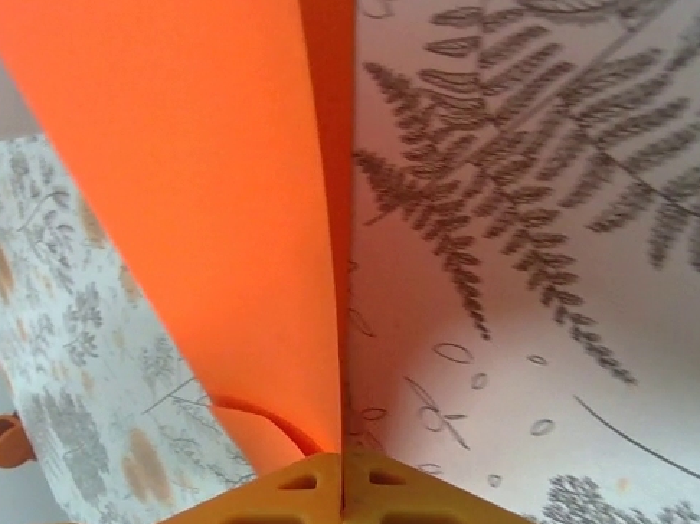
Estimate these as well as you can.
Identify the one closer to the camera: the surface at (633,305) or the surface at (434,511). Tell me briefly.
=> The closer one is the surface at (434,511).
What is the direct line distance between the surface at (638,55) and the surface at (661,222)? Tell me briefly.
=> Somewhere around 2.5 centimeters.
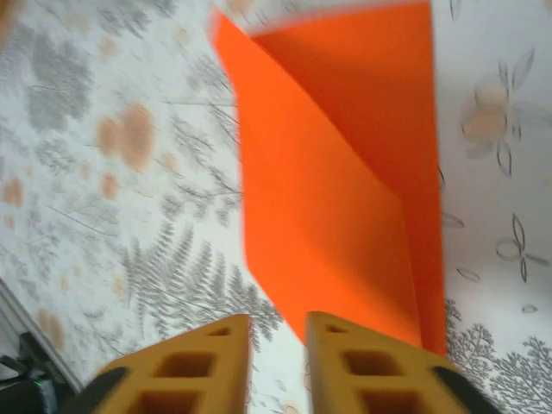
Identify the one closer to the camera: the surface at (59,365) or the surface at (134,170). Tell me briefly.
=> The closer one is the surface at (134,170).
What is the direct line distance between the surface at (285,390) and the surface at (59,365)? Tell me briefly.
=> Somewhere around 32.2 centimeters.
